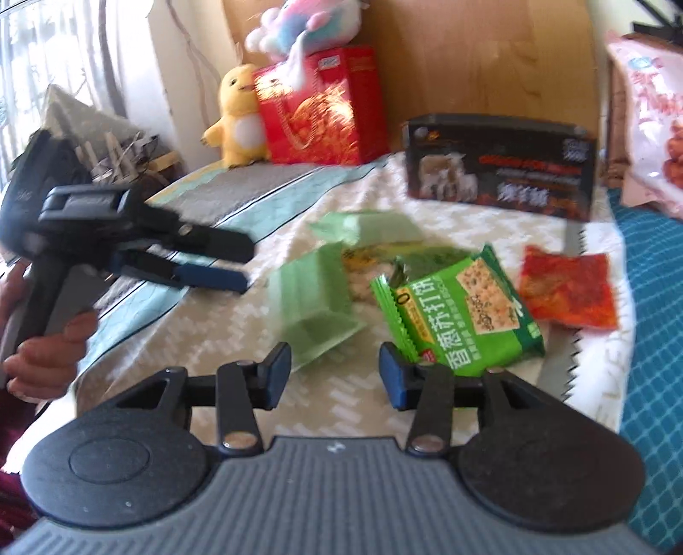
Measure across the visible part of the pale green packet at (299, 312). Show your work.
Real span: about 4.4 cm
Endpoints: (270, 326), (348, 289)
Apparent span = sqrt((348 - 270)^2 + (326 - 289)^2) = 86 px
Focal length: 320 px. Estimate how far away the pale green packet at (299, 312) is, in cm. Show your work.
Distance from the camera = focal length * real span / apparent span = 320 * 4.4 / 86 = 16.4 cm
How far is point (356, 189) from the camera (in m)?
0.383
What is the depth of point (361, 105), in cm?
44.9
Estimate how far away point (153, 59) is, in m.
0.598
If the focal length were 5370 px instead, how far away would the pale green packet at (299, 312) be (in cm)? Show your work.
Distance from the camera = focal length * real span / apparent span = 5370 * 4.4 / 86 = 274.7 cm
